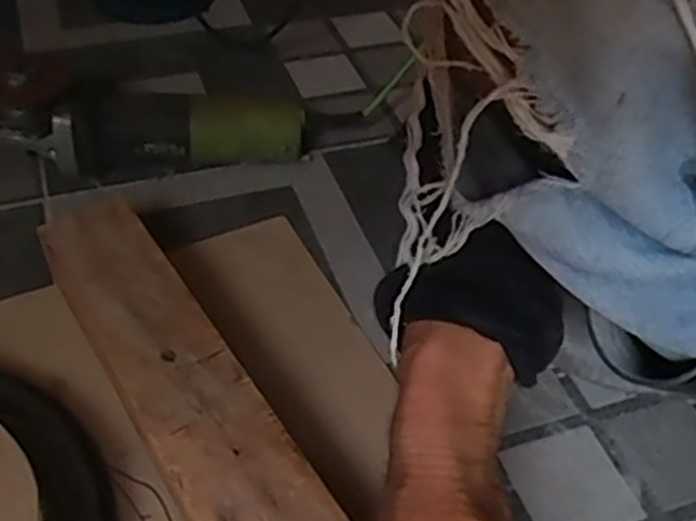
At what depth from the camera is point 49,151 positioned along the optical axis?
0.660 metres

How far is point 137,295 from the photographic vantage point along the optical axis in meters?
0.522

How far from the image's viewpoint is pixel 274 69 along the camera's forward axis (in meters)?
0.842

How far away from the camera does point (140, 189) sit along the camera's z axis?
682mm

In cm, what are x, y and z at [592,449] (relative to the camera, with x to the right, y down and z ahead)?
(16.6, 12.8, 51.7)

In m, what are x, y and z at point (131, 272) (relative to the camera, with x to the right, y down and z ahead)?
(-0.153, 0.008, 0.532)

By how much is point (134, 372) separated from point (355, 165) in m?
0.323

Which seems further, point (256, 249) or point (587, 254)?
point (256, 249)

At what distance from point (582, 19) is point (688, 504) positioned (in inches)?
16.53

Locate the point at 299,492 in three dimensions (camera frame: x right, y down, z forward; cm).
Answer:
(-2.7, 13.1, 42.6)

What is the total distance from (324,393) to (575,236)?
33.6cm

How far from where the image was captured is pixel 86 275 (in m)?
0.530

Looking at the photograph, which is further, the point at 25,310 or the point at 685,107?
the point at 25,310

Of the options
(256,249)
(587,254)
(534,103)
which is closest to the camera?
(534,103)

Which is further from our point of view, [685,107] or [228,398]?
[228,398]

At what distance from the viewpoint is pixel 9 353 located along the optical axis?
54.5 centimetres

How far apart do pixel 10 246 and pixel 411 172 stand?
0.441 m

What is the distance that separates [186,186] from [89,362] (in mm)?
203

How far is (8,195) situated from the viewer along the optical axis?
0.670 metres

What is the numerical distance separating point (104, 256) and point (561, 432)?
1.129 feet

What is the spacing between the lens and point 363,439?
0.522m

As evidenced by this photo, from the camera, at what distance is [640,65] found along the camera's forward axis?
175mm

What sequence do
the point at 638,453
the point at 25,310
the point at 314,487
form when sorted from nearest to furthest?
the point at 314,487, the point at 638,453, the point at 25,310
